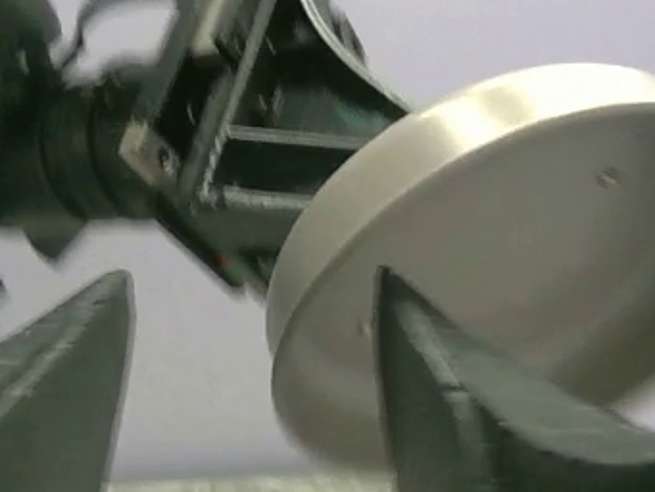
Pixel column 362, row 6 has a depth from the camera of 63 centimeters.
Pixel column 442, row 137 has a depth from the camera of 13 centimeters.
Pixel column 325, row 64 has a depth from the camera of 22 centimeters.
Pixel column 542, row 356 has a depth from the camera of 20 centimeters.
Pixel column 438, row 223 has a depth from the camera of 17 centimeters.
Pixel column 360, row 160 has a depth from the camera of 14 centimeters.
The distance of pixel column 146, row 16 from pixel column 442, row 137 is about 50 centimeters.
The distance from the camera to pixel column 146, row 16 is 57 centimeters.
